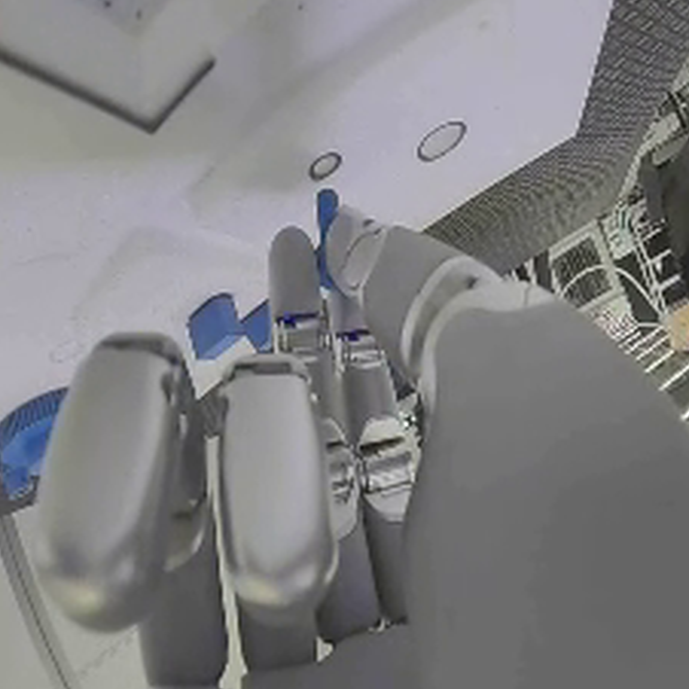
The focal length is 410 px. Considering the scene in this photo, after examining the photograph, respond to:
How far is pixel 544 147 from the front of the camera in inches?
9.11

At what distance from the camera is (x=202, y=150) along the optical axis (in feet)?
0.373

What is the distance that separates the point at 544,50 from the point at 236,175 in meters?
0.130

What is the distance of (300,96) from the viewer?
0.112 m

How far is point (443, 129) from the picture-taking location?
0.166m

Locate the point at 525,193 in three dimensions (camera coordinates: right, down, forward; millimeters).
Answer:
(147, -104, 311)

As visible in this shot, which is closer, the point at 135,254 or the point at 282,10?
the point at 282,10

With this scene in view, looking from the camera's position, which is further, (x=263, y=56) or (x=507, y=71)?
(x=507, y=71)

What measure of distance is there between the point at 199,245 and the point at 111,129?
0.066 metres

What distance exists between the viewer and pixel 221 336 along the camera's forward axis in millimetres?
187

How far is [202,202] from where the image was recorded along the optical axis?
0.445 feet

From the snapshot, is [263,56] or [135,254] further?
[135,254]

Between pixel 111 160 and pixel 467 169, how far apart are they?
0.570 feet

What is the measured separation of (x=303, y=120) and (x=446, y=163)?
0.096 m

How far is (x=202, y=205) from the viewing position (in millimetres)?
136

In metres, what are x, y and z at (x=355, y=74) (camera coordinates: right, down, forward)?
(0.000, -0.065, 0.115)

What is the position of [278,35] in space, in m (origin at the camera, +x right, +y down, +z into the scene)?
(-0.018, -0.058, 0.088)

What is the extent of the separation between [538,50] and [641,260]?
3357 millimetres

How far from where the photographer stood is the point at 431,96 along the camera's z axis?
0.142 metres

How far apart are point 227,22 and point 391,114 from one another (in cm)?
7.9

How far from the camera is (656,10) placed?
136 millimetres
